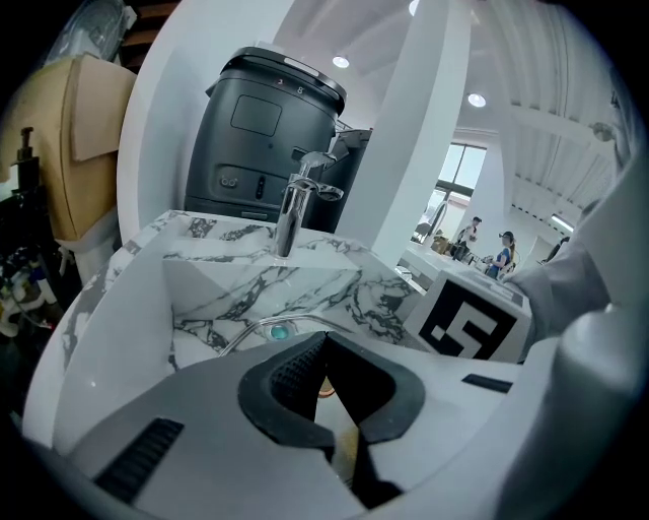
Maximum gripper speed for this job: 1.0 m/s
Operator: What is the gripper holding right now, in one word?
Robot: Nothing
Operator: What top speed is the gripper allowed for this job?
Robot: 1.0 m/s
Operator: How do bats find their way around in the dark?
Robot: Many bats make high-pitched calls and listen for the echoes that bounce back.
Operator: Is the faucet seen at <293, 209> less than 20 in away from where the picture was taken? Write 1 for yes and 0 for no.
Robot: 1
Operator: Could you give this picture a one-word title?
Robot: Washbasin
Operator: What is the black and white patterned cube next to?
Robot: It is next to the marble-patterned sink, on its right side.
